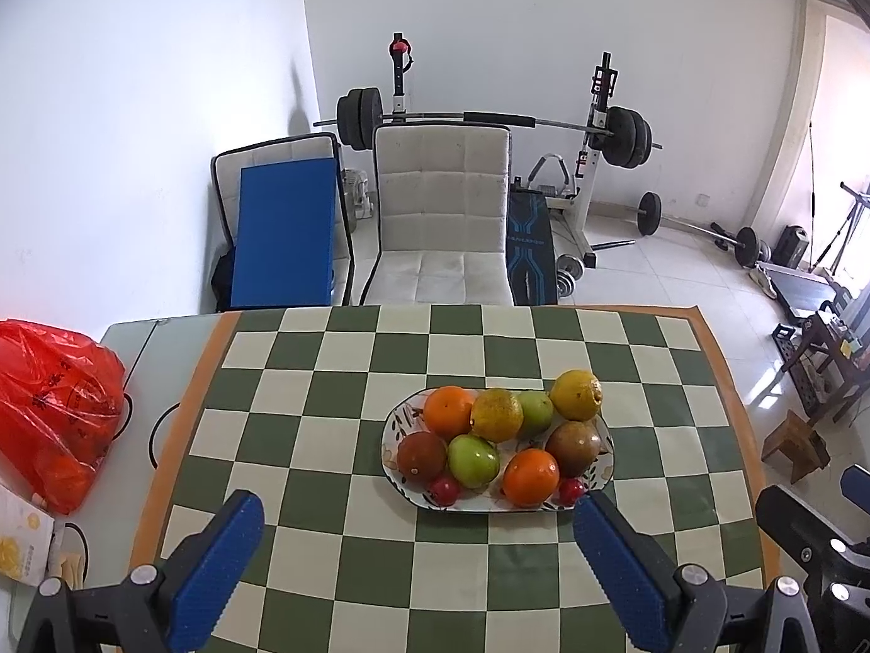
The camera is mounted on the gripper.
### how wide the dark brown-red fruit at (x=420, y=457) is?
2.0in, roughly.

### Depth of the dark brown-red fruit at (x=420, y=457) from the viewer?
It's about 15.2in away.

### Please report the distance between the lens and the oval floral plate.
Roughly 18.0in.

